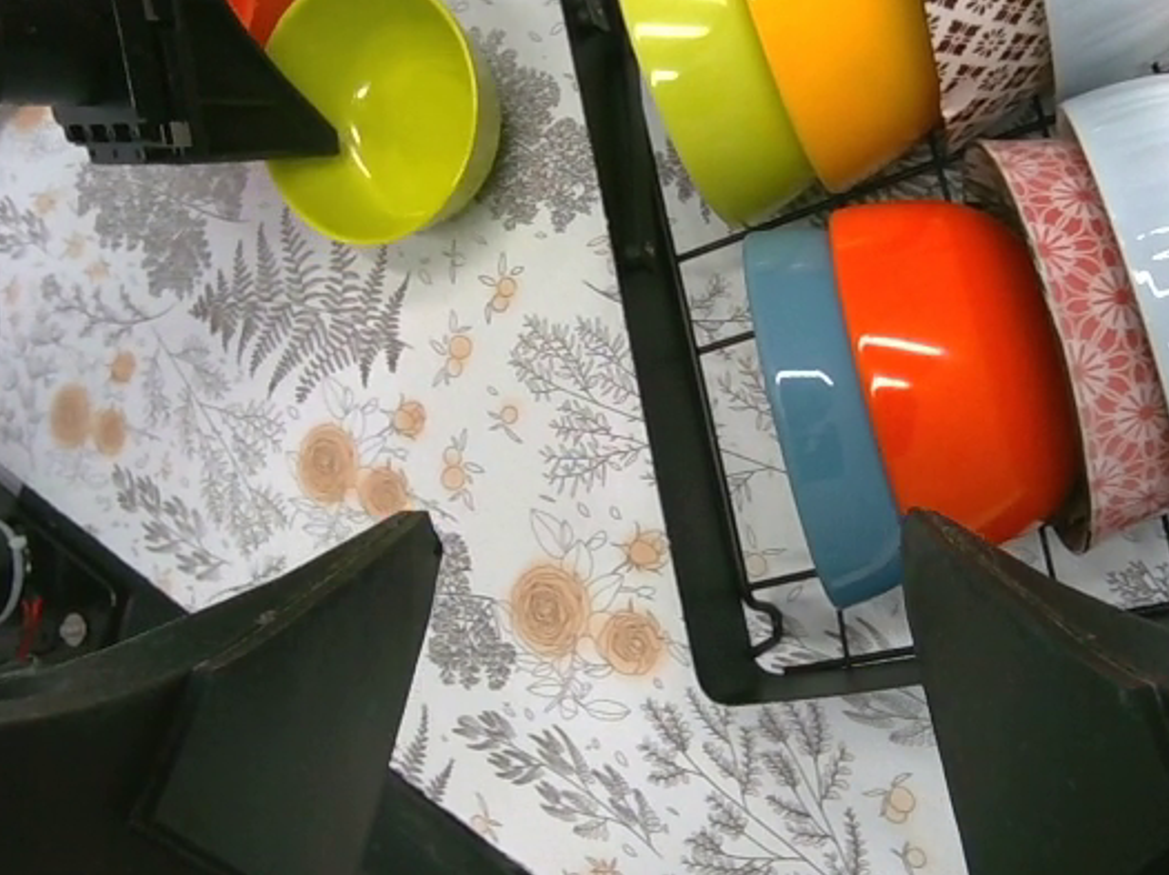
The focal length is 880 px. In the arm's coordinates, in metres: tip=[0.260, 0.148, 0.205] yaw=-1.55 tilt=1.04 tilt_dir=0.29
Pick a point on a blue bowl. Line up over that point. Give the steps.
Blue bowl: at (810, 409)
Going straight down, the gripper lands at: (797, 524)
Error right in the picture ~ 0.006 m
Error up in the picture ~ 0.028 m
Picture right, in the arm's axes = (cos(yaw), sin(yaw)) = (cos(-1.55), sin(-1.55)) = (0.021, -1.000)
Picture up, in the arm's axes = (-sin(yaw), cos(yaw)) = (1.000, 0.021)
Move = error right * picture right + error up * picture up = 0.006 * (0.021, -1.000) + 0.028 * (1.000, 0.021) = (0.028, -0.005) m
Goal = tip + move = (0.260, 0.148) + (0.028, -0.005) = (0.288, 0.143) m
Length of the move = sqrt(0.028**2 + (-0.005)**2) = 0.028 m
Lined up before the move (within 0.02 m)? 0.028 >= 0.02, so no
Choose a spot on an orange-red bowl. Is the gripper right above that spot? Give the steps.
Orange-red bowl: at (950, 367)
Going straight down, the gripper lands at: (797, 524)
Error right in the picture ~ 0.038 m
Error up in the picture ~ 0.037 m
Picture right, in the arm's axes = (cos(yaw), sin(yaw)) = (cos(-1.55), sin(-1.55)) = (0.021, -1.000)
Picture up, in the arm's axes = (-sin(yaw), cos(yaw)) = (1.000, 0.021)
Move = error right * picture right + error up * picture up = 0.038 * (0.021, -1.000) + 0.037 * (1.000, 0.021) = (0.038, -0.037) m
Goal = tip + move = (0.260, 0.148) + (0.038, -0.037) = (0.298, 0.111) m
Length of the move = sqrt(0.038**2 + (-0.037)**2) = 0.053 m
Lined up (within 0.02 m)? 0.053 >= 0.02, so no
